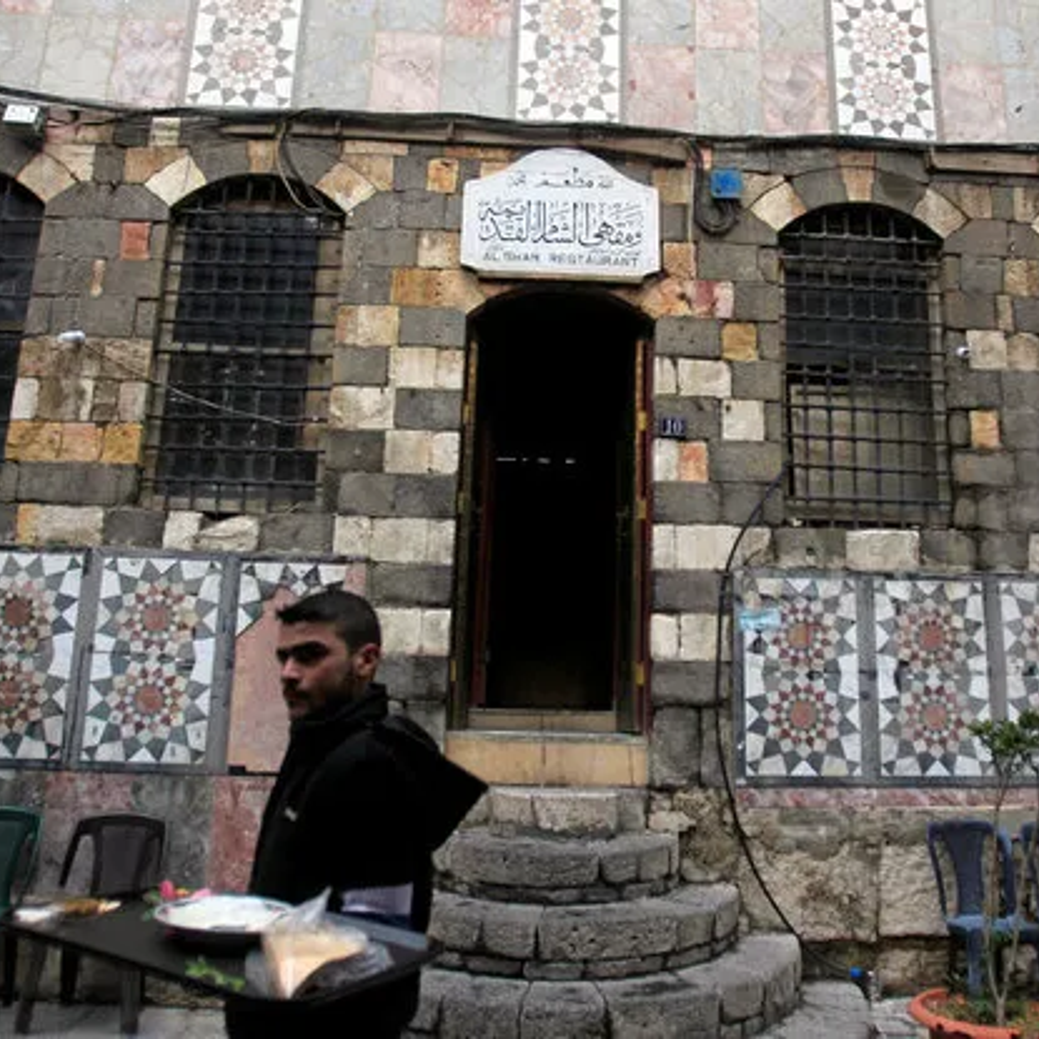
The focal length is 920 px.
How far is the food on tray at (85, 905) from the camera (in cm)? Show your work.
Edge pixels: (57, 907), (121, 905)
Physical size ≈ 13.7 cm
Size in pixels = √((121 − 57)² + (907 − 905)²) = 64 px
Depth = focal length × physical size / size in pixels = 920 × 13.7 / 64 = 196.9 cm
